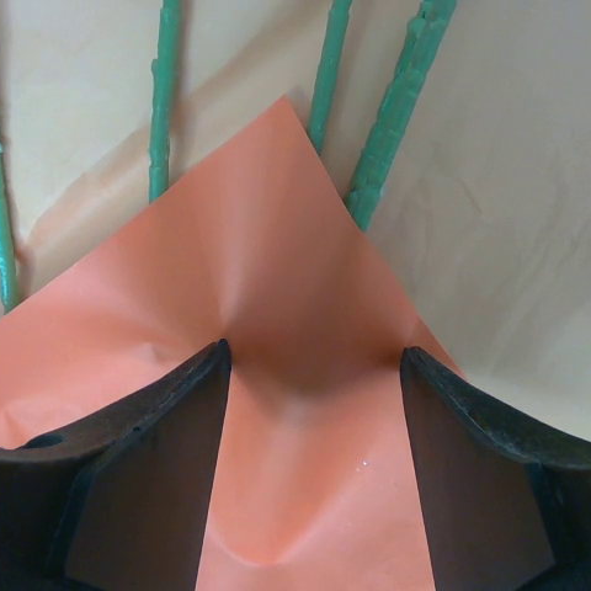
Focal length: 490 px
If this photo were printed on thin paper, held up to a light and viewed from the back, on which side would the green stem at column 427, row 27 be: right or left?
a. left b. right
a

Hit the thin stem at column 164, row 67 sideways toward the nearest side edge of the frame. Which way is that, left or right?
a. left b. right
a

